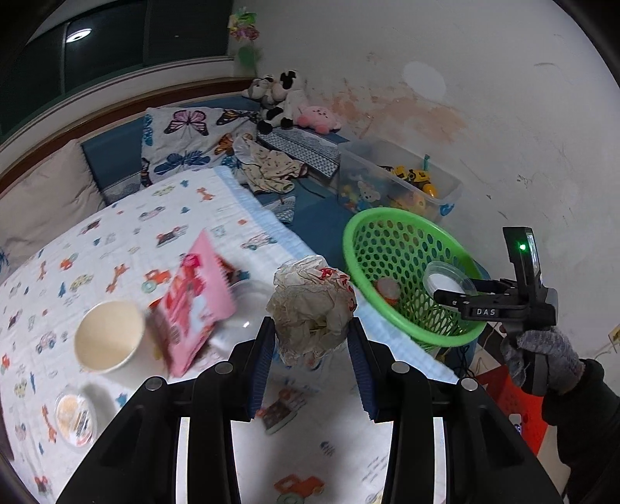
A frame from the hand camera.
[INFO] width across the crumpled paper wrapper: 4.3 centimetres
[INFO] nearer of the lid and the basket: the lid
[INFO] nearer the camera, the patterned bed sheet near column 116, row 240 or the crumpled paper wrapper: the crumpled paper wrapper
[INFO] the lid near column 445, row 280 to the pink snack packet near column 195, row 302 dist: 32.9 centimetres
